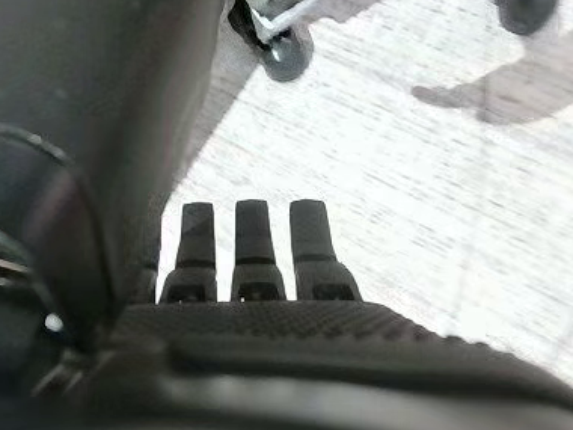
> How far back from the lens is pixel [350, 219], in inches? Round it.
26in
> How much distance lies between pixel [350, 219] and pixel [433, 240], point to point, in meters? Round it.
0.10m
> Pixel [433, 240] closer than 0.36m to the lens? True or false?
false
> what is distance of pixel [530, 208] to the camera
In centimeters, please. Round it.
65cm
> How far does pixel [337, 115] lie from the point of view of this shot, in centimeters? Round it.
65cm
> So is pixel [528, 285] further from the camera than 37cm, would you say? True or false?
true
